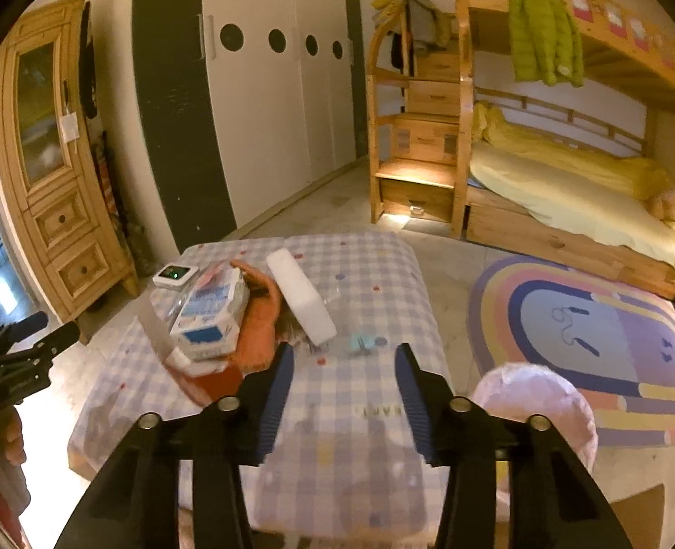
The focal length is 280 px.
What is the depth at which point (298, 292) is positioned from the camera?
26.4 cm

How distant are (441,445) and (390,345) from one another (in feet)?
0.813

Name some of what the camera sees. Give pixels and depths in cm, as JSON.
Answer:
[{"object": "worktop", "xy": [363, 291], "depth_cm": 38.6}, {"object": "small pale blue scrap", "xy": [363, 343], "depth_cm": 30.9}, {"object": "white block", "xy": [302, 300], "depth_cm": 25.6}, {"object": "bunk bed", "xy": [567, 187], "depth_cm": 98.2}]

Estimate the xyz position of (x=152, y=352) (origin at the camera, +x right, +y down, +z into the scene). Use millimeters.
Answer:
(-254, 105, 312)

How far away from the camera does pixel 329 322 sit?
11.02 inches

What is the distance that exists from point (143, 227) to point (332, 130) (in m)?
1.569

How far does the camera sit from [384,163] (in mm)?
1492

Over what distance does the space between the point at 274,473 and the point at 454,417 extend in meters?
0.199

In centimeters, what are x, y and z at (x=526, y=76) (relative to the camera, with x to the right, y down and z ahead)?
(83.3, -89.8, 79.5)

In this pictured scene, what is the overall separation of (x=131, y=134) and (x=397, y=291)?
124.0 cm

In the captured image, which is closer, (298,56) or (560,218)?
(560,218)

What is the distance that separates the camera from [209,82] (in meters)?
0.975

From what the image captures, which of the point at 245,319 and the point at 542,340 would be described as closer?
the point at 245,319

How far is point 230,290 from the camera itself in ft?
0.993

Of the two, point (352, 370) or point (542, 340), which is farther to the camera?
point (542, 340)

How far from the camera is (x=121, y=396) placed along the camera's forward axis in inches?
9.83

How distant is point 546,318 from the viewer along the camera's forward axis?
0.820m

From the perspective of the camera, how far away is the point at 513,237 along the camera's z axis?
1.132 metres
